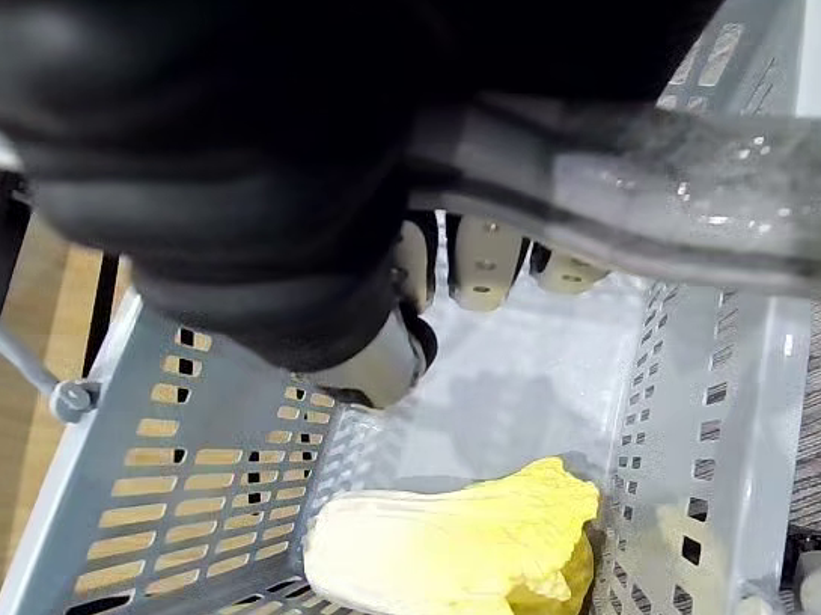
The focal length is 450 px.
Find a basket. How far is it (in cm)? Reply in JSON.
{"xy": [158, 559], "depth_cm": 25.2}
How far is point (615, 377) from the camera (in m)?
0.347
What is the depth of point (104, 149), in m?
0.046
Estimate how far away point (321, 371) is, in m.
0.085
